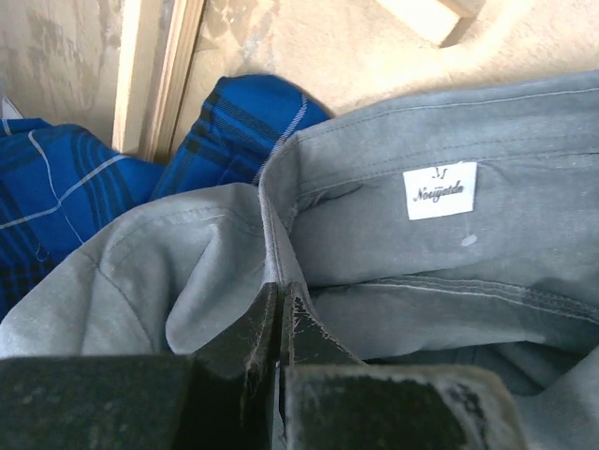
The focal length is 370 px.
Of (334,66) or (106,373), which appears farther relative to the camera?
(334,66)

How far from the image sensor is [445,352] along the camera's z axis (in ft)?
0.515

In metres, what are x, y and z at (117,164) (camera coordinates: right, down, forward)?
(-0.125, -0.043, 0.243)

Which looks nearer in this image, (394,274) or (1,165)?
(394,274)

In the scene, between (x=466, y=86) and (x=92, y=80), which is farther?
(x=92, y=80)

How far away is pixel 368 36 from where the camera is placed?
0.538ft

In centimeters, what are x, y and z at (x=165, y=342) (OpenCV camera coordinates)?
(-6.8, 5.6, 17.7)

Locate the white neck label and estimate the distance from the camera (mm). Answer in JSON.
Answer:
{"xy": [440, 190], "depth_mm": 160}

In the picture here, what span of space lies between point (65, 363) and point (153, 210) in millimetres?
160

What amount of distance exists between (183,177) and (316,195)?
8.4cm

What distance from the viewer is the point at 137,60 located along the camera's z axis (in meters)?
0.200

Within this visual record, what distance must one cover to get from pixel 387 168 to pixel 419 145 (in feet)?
0.057

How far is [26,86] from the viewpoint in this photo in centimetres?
38.2

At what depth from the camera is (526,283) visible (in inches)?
5.94

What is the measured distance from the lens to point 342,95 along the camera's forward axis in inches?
7.21

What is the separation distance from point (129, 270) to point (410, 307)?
0.443ft

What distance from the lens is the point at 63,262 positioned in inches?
6.84

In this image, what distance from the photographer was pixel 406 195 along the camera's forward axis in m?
0.167
